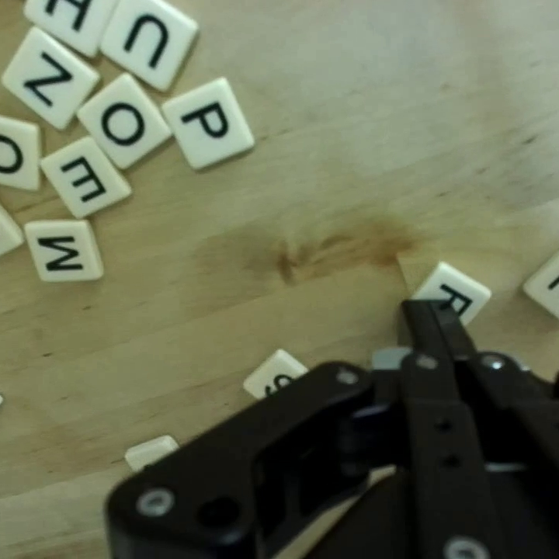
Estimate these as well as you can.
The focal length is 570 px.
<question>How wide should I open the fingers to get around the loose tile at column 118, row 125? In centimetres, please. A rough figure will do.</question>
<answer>approximately 2 centimetres</answer>
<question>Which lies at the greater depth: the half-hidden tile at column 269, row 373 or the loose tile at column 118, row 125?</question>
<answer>the half-hidden tile</answer>
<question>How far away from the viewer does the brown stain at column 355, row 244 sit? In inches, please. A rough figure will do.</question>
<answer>approximately 7 inches</answer>
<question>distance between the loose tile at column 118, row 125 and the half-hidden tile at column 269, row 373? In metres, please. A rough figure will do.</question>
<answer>approximately 0.09 metres</answer>
